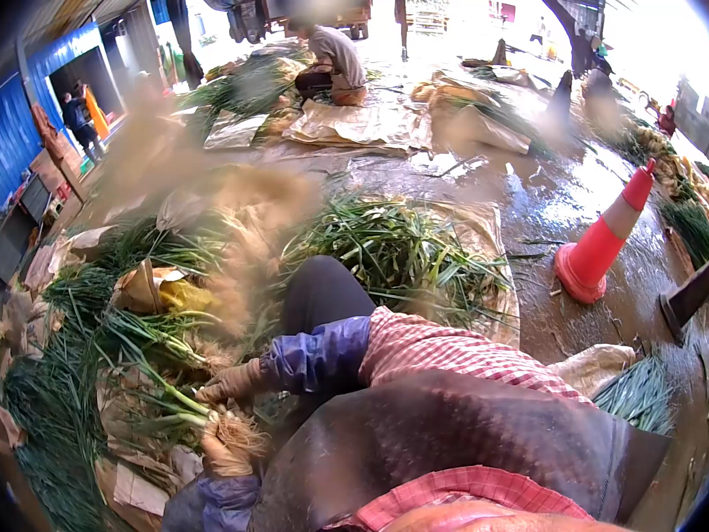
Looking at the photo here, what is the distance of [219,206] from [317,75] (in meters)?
1.617

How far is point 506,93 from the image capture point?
2219 mm

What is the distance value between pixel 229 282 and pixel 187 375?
34.7 centimetres

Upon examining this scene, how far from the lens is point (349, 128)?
1.606 meters

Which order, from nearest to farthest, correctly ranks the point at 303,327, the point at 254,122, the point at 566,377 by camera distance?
the point at 303,327 → the point at 566,377 → the point at 254,122

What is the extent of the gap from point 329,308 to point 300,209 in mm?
765

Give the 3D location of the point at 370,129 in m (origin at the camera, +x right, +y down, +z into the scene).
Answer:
(0.103, -0.871, 1.582)

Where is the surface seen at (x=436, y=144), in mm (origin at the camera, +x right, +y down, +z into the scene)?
(505, -752, 1518)

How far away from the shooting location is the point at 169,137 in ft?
5.425

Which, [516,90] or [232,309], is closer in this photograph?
[232,309]

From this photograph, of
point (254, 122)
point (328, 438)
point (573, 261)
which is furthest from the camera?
point (254, 122)

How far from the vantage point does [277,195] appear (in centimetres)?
116.2

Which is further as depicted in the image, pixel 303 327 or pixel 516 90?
pixel 516 90

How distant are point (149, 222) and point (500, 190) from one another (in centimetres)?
166.9

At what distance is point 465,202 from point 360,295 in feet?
2.911

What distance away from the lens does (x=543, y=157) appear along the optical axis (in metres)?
1.388

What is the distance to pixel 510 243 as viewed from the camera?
3.445ft

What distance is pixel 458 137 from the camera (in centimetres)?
147.5

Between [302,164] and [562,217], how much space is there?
1.471 meters

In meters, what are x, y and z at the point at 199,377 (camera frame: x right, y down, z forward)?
(-0.442, 0.315, 0.638)

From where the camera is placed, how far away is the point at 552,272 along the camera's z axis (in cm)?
94.1

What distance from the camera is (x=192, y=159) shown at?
152.7 centimetres

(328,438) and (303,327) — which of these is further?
(303,327)
